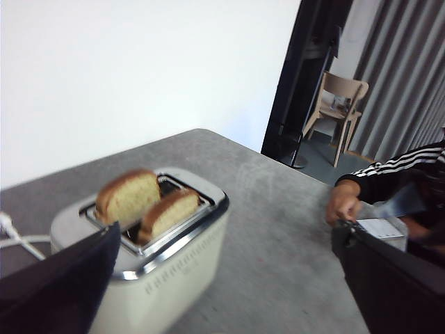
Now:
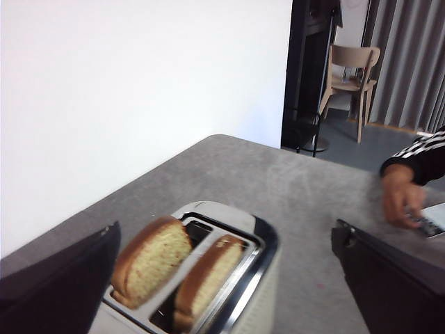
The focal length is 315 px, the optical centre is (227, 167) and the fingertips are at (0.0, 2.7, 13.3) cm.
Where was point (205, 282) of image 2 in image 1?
[165, 213]
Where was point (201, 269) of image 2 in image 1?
[164, 203]
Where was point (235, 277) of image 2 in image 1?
[188, 220]
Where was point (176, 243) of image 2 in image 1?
[149, 190]
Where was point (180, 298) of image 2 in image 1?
[145, 219]
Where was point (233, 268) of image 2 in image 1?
[189, 215]
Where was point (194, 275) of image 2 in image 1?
[158, 206]
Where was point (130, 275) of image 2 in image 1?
[111, 201]
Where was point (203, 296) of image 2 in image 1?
[162, 224]
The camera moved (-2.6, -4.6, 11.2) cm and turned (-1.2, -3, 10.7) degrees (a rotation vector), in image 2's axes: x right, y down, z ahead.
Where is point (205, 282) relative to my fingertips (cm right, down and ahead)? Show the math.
Match in image 1: (165, 213)
Lens distortion: small
With the camera's turn undone = (165, 213) rotated by (1.2, 3, -10.7) degrees = (191, 215)
Parallax in y = 215 − 282 = -67 px
Pixels from centre = 215 − 167 = 48 px
Depth = (focal length × move down − pixels from centre × move ahead) / parallax = (315 × (-4.6) − 48 × 11.2) / (-67) = (-1449 − 537.6) / (-67) = -1986.6 / (-67) = 29.7 cm
Right of the camera = (x − centre x) × depth / focal length = (205 − 227) × 29.7 / 315 = -2.1 cm
Down from the camera = (y − centre y) × depth / focal length = (282 − 167) × 29.7 / 315 = 10.8 cm
Offset = (right, down, depth) − fingertips = (-2.1, 10.8, 29.7) − (0.0, 2.7, 13.3) = (-2.1, 8.1, 16.4) cm
Between the fingers? no
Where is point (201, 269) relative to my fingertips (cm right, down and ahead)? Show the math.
Match in image 1: (164, 203)
Lens distortion: small
With the camera's turn undone = (164, 203) rotated by (1.2, 3, -10.7) degrees = (188, 206)
Parallax in y = 206 − 269 = -63 px
Pixels from centre = 206 − 167 = 39 px
Depth = (focal length × move down − pixels from centre × move ahead) / parallax = (315 × (-4.6) − 39 × 11.2) / (-63) = (-1449 − 436.8) / (-63) = -1885.8 / (-63) = 29.9 cm
Right of the camera = (x − centre x) × depth / focal length = (201 − 227) × 29.9 / 315 = -2.5 cm
Down from the camera = (y − centre y) × depth / focal length = (269 − 167) × 29.9 / 315 = 9.7 cm
Offset = (right, down, depth) − fingertips = (-2.5, 9.7, 29.9) − (0.0, 2.7, 13.3) = (-2.5, 7.0, 16.6) cm
Between the fingers? no
